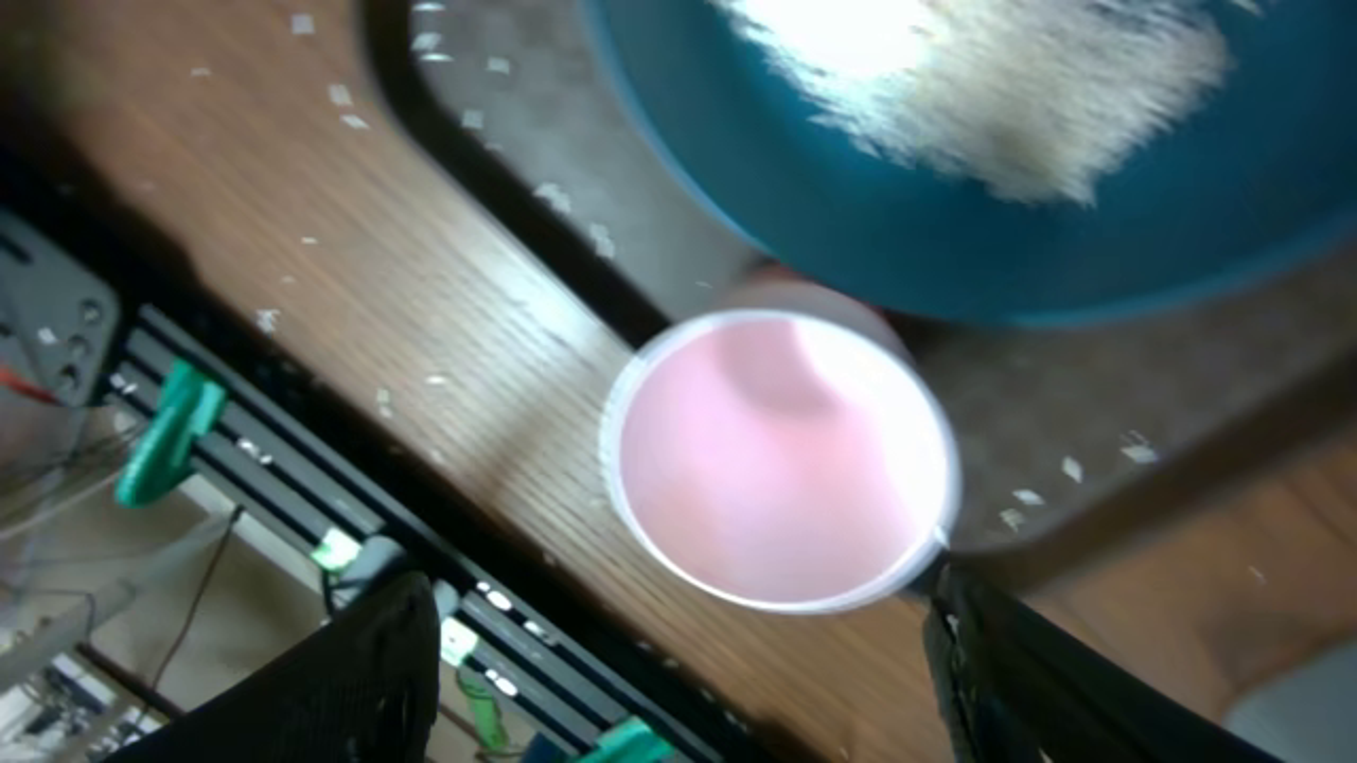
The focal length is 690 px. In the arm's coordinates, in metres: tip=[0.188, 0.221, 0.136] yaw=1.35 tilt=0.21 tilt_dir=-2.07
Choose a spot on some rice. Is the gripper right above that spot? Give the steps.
Rice: at (1006, 92)
Going straight down, the gripper lands at: (762, 333)
Offset right in the picture ≈ 0.062 m
Offset up in the picture ≈ 0.071 m
Picture right, in the arm's axes = (cos(yaw), sin(yaw)) = (cos(1.35), sin(1.35)) = (0.219, 0.976)
Picture up, in the arm's axes = (-sin(yaw), cos(yaw)) = (-0.976, 0.219)
Move = offset right · picture right + offset up · picture up = 0.062 · (0.219, 0.976) + 0.071 · (-0.976, 0.219) = (-0.056, 0.076) m
New position = tip + move = (0.188, 0.221) + (-0.056, 0.076) = (0.132, 0.297) m
Length of the move = √((-0.056)² + 0.076²) = 0.094 m
Lined up (within 0.02 m)? 0.094 ≥ 0.02, so no
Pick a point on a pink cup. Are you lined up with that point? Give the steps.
Pink cup: at (779, 516)
Going straight down, the gripper lands at: (762, 333)
Offset right in the picture ≈ 0.010 m
Offset up in the picture ≈ -0.032 m
Picture right, in the arm's axes = (cos(yaw), sin(yaw)) = (cos(1.35), sin(1.35)) = (0.219, 0.976)
Picture up, in the arm's axes = (-sin(yaw), cos(yaw)) = (-0.976, 0.219)
Move = offset right · picture right + offset up · picture up = 0.010 · (0.219, 0.976) + (-0.032) · (-0.976, 0.219) = (0.033, 0.003) m
New position = tip + move = (0.188, 0.221) + (0.033, 0.003) = (0.221, 0.224) m
Length of the move = √(0.033² + 0.003²) = 0.033 m
Lined up (within 0.02 m)? 0.033 ≥ 0.02, so no
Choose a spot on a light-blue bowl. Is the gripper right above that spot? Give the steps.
Light-blue bowl: at (1226, 202)
Going straight down, the gripper lands at: (762, 333)
Offset right in the picture ≈ 0.112 m
Offset up in the picture ≈ 0.047 m
Picture right, in the arm's axes = (cos(yaw), sin(yaw)) = (cos(1.35), sin(1.35)) = (0.219, 0.976)
Picture up, in the arm's axes = (-sin(yaw), cos(yaw)) = (-0.976, 0.219)
Move = offset right · picture right + offset up · picture up = 0.112 · (0.219, 0.976) + 0.047 · (-0.976, 0.219) = (-0.021, 0.120) m
New position = tip + move = (0.188, 0.221) + (-0.021, 0.120) = (0.167, 0.341) m
Length of the move = √((-0.021)² + 0.120²) = 0.122 m
Lined up (within 0.02 m)? 0.122 ≥ 0.02, so no
